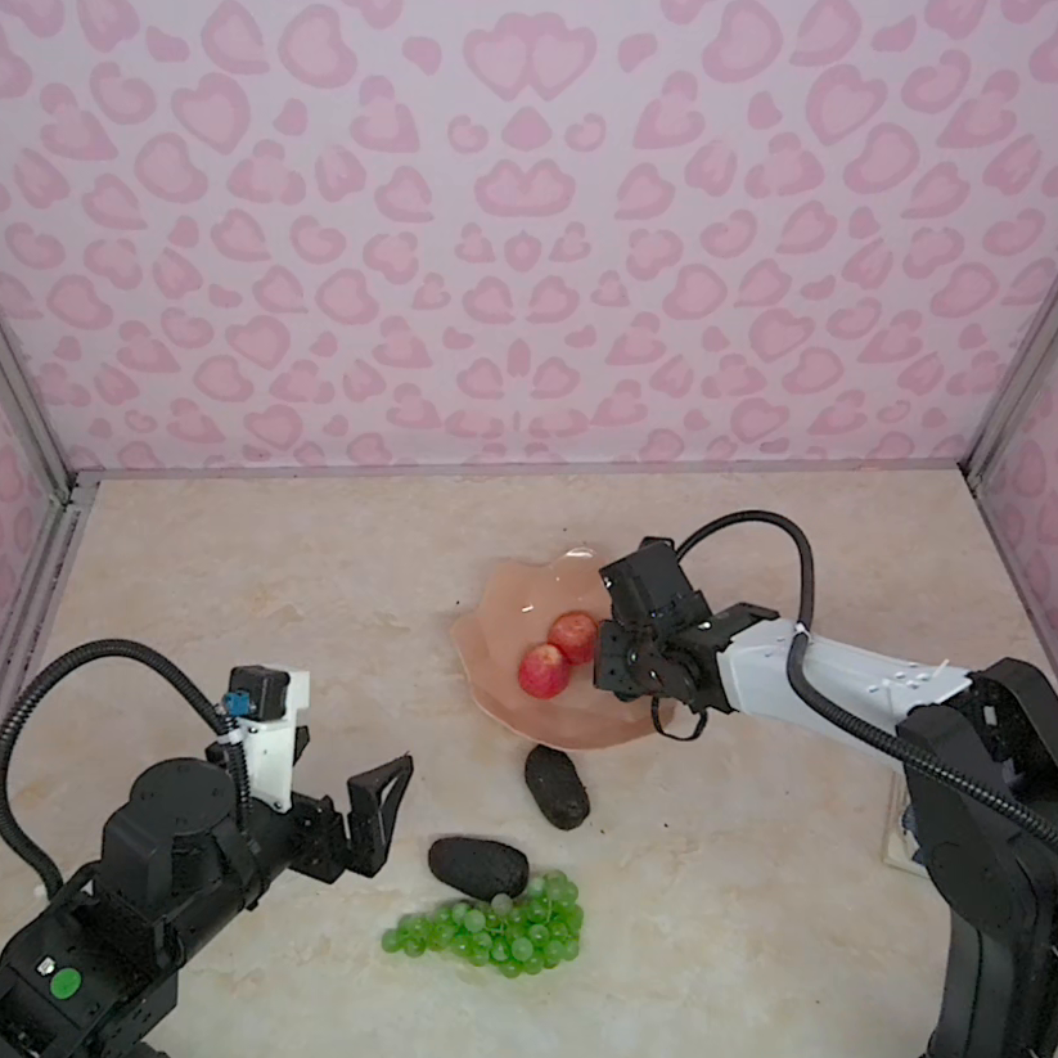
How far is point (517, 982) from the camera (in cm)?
83.3
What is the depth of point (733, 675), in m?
0.69
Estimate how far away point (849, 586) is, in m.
1.12
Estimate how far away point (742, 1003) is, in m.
0.83
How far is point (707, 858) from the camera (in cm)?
91.0
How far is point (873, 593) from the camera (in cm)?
111.0
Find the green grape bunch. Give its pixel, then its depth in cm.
(536, 926), 81.2 cm
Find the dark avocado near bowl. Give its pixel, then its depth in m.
(552, 778), 0.914 m
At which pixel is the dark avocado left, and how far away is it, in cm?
(482, 869), 85.6 cm
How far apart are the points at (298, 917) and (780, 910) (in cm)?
43.9
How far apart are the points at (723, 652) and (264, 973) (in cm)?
49.5
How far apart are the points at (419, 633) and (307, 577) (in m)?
0.15
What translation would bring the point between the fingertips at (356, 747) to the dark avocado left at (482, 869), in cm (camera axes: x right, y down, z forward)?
9.7, 13.5, 13.1
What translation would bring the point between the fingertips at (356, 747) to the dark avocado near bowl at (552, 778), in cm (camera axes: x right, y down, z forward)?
16.3, 6.7, 18.9
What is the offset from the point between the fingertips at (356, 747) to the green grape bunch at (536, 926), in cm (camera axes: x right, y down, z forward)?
14.2, 16.8, 8.7
